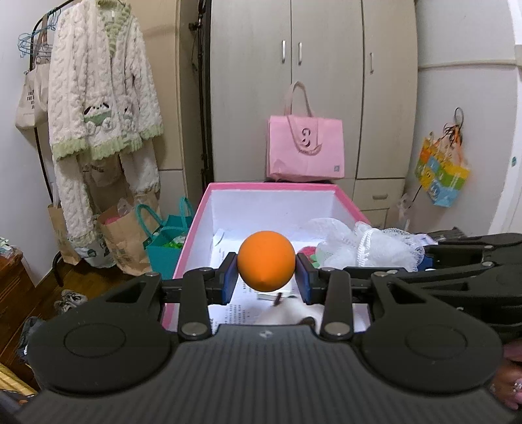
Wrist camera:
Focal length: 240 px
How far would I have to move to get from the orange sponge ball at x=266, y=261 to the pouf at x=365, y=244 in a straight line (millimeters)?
Close to 82 mm.
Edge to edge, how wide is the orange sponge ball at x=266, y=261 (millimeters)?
My estimate is 34 mm.
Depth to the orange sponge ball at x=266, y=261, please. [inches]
Around 5.2 in.
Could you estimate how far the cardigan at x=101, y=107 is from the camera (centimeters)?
Around 65.7 cm.
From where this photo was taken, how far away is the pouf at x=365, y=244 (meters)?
0.168 m, roughly.
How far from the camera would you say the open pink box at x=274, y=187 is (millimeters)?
I'd estimate 378 mm.
